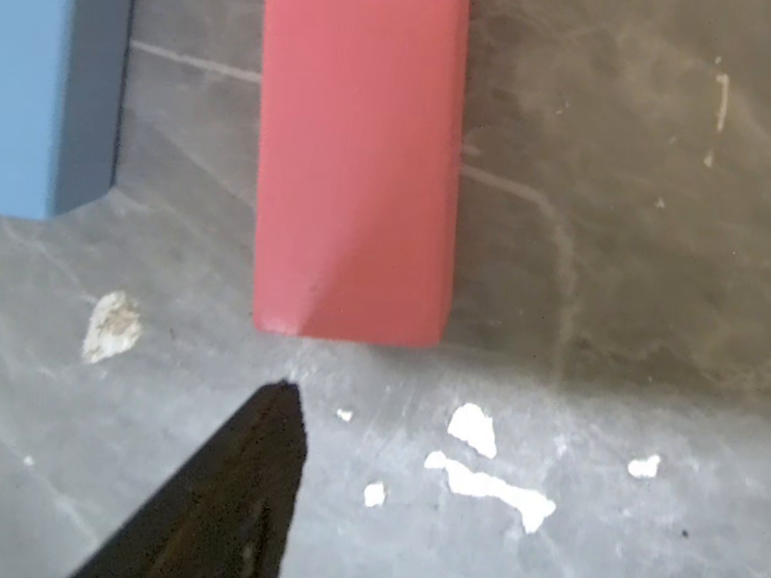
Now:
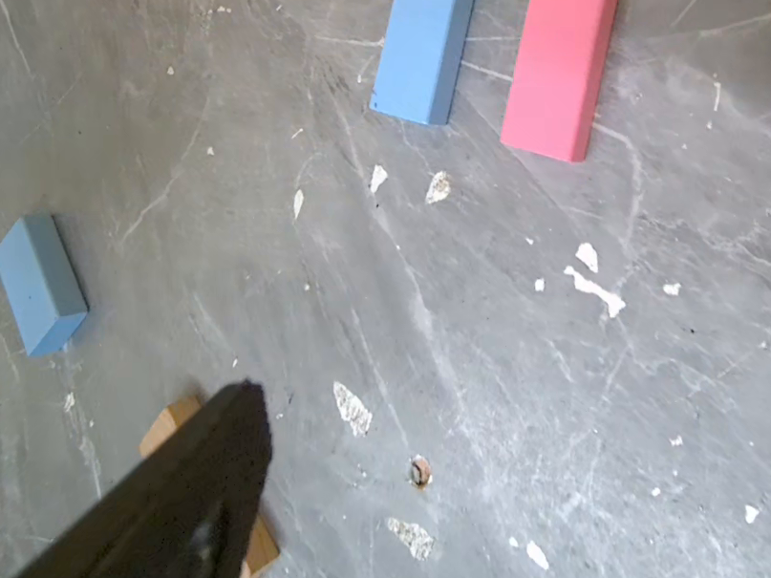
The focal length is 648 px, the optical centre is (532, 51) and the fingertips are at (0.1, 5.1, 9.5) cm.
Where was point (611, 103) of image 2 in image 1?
[504, 125]
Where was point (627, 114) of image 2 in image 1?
[538, 145]
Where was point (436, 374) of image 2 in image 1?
out of view
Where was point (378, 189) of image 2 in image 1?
out of view
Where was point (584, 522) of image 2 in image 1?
out of view
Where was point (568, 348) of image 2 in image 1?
out of view
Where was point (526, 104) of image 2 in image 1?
[292, 184]
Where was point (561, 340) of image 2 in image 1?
out of view
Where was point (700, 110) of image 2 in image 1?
[690, 131]
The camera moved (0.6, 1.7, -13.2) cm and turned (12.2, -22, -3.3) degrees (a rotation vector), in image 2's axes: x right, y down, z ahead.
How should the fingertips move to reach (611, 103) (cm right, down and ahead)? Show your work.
In image 1: (504, 125)
Lens distortion: small
Without the rotation = (504, 125) rotated by (-12.2, 22, 3.3) degrees = (759, 287)
Disparity in y = 287 − 103 = 184 px
Pixels from centre = 287 − 51 = 236 px
Depth = (focal length × move down − pixels from centre × move ahead) / disparity = (648 × 1.7 − 236 × (-13.2)) / 184 = (1101.6 − (-3115.2)) / 184 = 4216.8 / 184 = 22.9 cm
Right of the camera = (x − centre x) × depth / focal length = (611 − 532) × 22.9 / 648 = 2.8 cm
Down from the camera = (y − centre y) × depth / focal length = (103 − 51) × 22.9 / 648 = 1.8 cm
From the fingertips = (right, down, depth) − fingertips = (2.8, 1.8, 22.9) − (0.1, 5.1, 9.5) = (2.7, -3.3, 13.4) cm
Between the fingers? no
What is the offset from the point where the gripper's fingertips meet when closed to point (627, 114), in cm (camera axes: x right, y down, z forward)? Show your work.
In image 1: (538, 145)
Lens distortion: small
Without the rotation = (538, 145) rotated by (-12.2, 22, 3.3) degrees = (799, 317)
Disparity in y = 317 − 114 = 203 px
Pixels from centre = 317 − 51 = 266 px
Depth = (focal length × move down − pixels from centre × move ahead) / disparity = (648 × 1.7 − 266 × (-13.2)) / 203 = (1101.6 − (-3511.2)) / 203 = 4612.8 / 203 = 22.7 cm
Right of the camera ≈ 3.3 cm
Down from the camera ≈ 2.0 cm
From the fingertips = (right, down, depth) − fingertips = (3.3, 2.0, 22.7) − (0.1, 5.1, 9.5) = (3.2, -3.1, 13.2) cm
Between the fingers? no
